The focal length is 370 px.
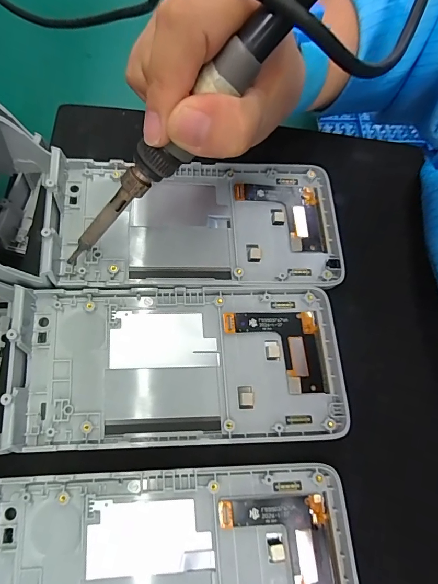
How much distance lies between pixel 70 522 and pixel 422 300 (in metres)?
0.22

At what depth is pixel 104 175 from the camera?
0.22 m

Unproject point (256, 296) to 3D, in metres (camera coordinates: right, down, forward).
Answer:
(0.018, 0.004, 0.208)

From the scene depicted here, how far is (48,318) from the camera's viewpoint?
0.611 ft

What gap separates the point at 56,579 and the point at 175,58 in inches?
8.20

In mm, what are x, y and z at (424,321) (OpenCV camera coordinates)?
(113, 19, 228)

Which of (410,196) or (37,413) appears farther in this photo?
(410,196)

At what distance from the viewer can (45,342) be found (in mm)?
181

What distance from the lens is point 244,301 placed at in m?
0.21

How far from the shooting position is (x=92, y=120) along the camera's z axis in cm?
24.3

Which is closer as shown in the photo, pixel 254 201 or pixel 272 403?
pixel 272 403

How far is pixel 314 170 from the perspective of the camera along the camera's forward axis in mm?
244

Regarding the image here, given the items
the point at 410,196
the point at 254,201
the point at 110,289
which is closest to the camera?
the point at 110,289

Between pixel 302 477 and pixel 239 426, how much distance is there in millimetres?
37

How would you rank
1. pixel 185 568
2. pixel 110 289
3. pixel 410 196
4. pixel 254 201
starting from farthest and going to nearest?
pixel 410 196 → pixel 254 201 → pixel 110 289 → pixel 185 568

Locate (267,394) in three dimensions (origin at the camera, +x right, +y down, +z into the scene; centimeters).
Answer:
(2.3, 5.3, 19.0)

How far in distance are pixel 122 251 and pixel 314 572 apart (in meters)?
0.18

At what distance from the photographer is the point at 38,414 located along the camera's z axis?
0.17 m

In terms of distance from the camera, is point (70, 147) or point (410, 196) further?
point (410, 196)

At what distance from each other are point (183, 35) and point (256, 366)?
5.67 inches

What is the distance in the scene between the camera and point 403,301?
9.10 inches

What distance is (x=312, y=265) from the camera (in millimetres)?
223
